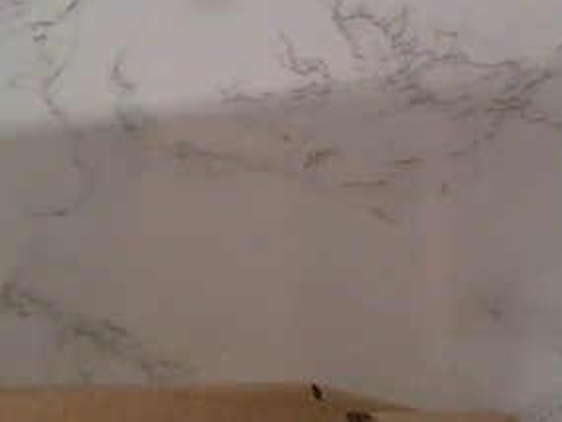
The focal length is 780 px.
What distance separates point (326,235) from the camera?

approximately 28.2 cm

please estimate depth for point (107,334)

approximately 30.9 cm

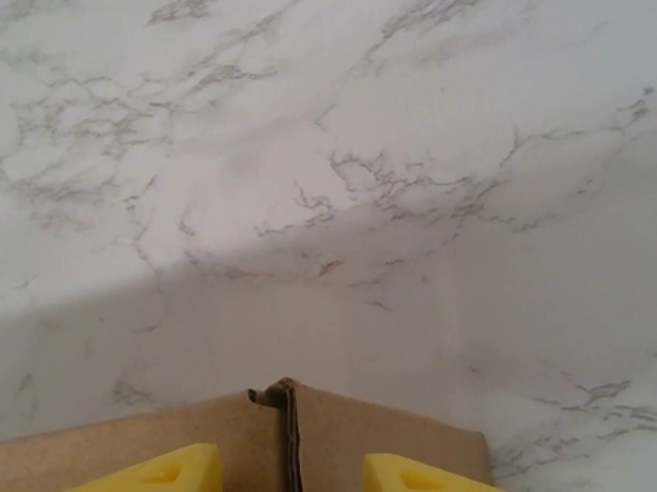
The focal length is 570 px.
What distance separates point (577,276) from the camera?

approximately 23.4 cm

please estimate depth for point (475,118)

approximately 27.7 cm

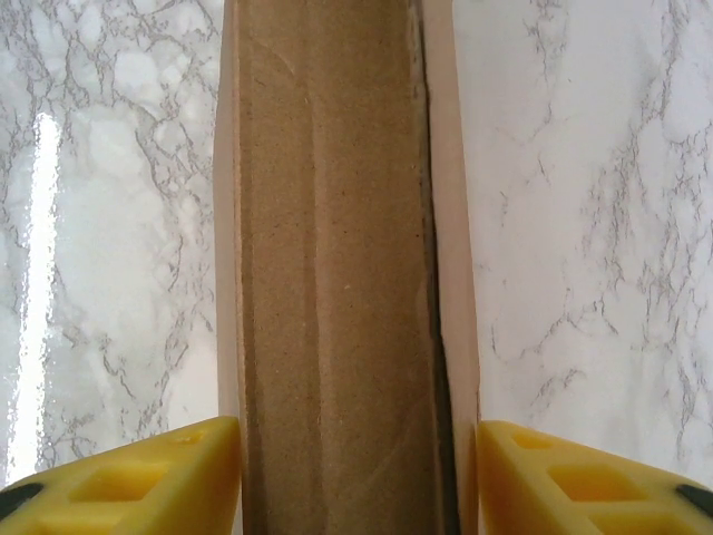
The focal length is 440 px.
What distance separates point (603,128) from the camera?

approximately 32.9 cm

please estimate depth for point (173,487)

approximately 6.3 cm

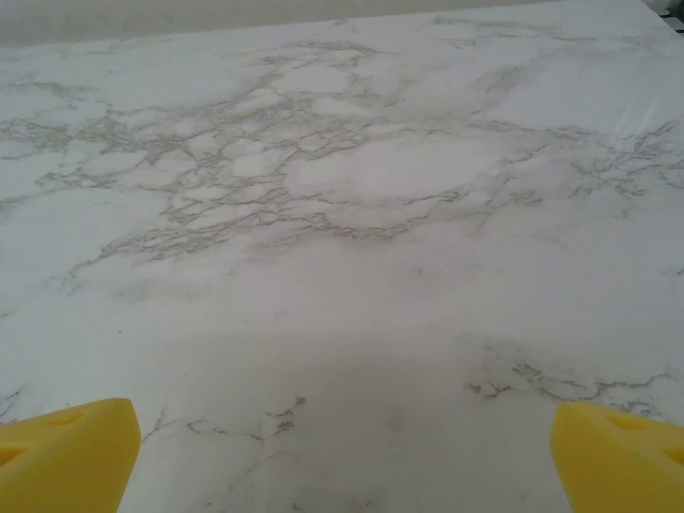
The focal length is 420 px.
What distance separates point (183,174) from the camera?

approximately 25.3 cm

please estimate depth for point (502,385)

approximately 15.9 cm

